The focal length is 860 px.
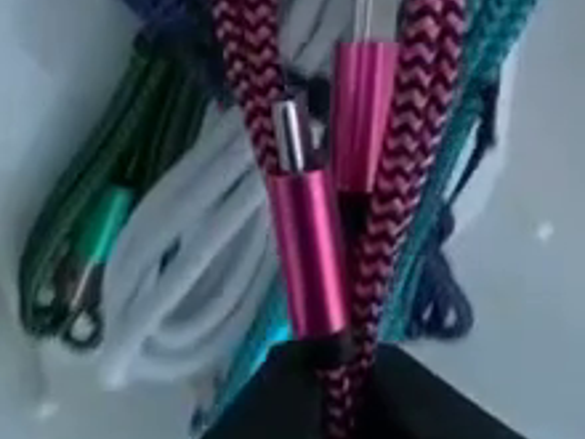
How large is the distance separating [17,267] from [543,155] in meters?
0.115

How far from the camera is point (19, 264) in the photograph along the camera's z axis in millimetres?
170

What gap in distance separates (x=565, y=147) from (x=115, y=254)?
9.7cm

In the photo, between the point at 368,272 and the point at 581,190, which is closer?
the point at 368,272

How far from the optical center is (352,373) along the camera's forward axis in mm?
96

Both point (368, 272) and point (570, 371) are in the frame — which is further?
point (570, 371)

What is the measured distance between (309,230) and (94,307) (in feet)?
0.278

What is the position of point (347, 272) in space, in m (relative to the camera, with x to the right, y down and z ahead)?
(0.006, 0.006, 0.097)

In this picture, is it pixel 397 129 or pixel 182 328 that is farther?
pixel 182 328

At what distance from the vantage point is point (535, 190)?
194mm

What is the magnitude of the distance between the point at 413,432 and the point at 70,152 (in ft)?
0.351

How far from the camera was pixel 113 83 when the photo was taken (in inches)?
6.26

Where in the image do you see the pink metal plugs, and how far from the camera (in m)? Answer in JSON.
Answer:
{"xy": [320, 315], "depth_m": 0.095}

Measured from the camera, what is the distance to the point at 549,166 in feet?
0.624

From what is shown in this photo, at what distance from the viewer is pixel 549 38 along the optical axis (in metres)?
0.179

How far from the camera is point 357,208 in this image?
0.097m

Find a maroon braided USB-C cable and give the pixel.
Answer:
[365,97]

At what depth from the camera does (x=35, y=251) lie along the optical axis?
164mm

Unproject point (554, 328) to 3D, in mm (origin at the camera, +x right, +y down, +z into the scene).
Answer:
(59, 25, 196)
